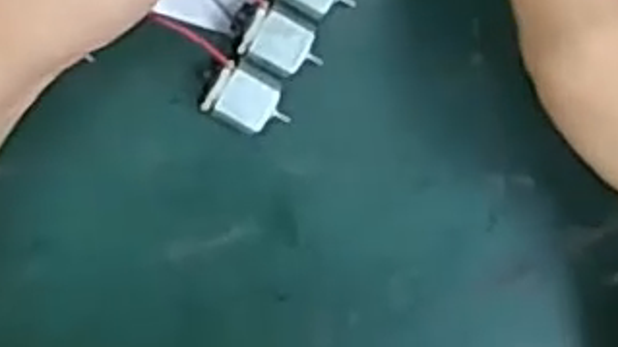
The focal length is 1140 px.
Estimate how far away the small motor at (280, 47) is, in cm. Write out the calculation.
Edge pixels: (248, 26), (311, 59)
True size ≈ 2.1 cm
Apparent size = √((311 - 248)² + (59 - 26)²) = 71 px
Depth = focal length × true size / apparent size = 1140 × 2.1 / 71 = 33.7 cm
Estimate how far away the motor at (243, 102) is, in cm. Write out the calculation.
Edge pixels: (212, 83), (288, 121)
True size ≈ 2.5 cm
Apparent size = √((288 - 212)² + (121 - 83)²) = 85 px
Depth = focal length × true size / apparent size = 1140 × 2.5 / 85 = 33.5 cm
